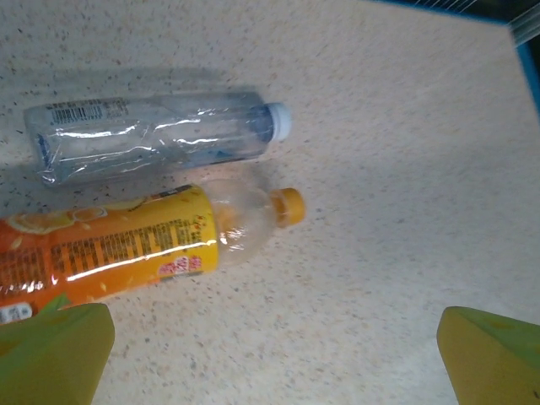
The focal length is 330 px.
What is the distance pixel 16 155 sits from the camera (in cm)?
21.8

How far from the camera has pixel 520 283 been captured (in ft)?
1.427

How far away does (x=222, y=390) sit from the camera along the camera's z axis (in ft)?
0.801

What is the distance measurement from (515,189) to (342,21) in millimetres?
349

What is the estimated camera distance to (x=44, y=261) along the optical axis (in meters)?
0.161

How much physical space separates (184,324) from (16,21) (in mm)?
251

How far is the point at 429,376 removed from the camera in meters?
0.335

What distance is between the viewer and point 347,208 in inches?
13.09

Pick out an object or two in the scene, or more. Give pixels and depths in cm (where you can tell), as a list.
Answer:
- clear bottle (153, 136)
- orange bottle (127, 248): 18.1 cm

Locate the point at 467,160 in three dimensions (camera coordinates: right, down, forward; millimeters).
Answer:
(267, -56, 440)

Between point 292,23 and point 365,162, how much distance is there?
170 mm

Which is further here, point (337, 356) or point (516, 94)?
point (516, 94)

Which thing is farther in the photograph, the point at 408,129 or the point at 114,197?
the point at 408,129

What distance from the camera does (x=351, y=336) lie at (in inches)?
11.95

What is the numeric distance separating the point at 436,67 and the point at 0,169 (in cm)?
50.3

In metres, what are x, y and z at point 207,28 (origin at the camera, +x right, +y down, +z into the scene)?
(-0.058, -0.162, 0.304)

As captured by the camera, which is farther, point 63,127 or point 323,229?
point 323,229

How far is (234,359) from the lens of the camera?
0.253 meters
